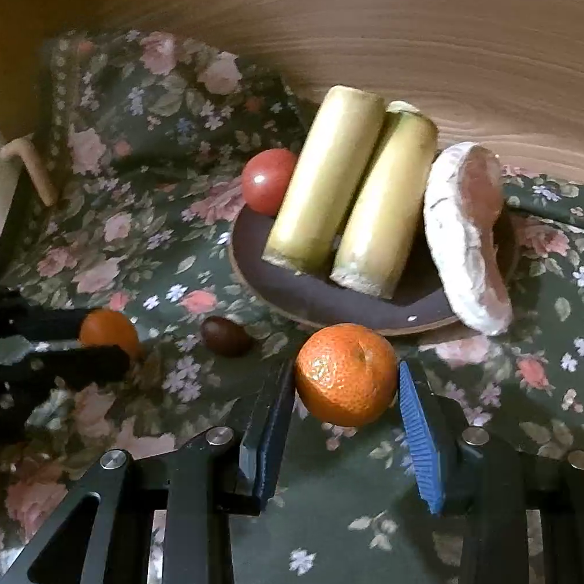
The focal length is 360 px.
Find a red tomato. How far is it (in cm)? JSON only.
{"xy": [267, 181], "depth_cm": 22.6}
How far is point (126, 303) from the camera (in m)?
0.212
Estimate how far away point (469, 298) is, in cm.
16.1
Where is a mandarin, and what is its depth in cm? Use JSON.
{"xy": [345, 375], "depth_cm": 10.9}
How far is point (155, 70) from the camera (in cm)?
26.1
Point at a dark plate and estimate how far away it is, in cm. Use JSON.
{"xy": [331, 304], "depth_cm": 19.7}
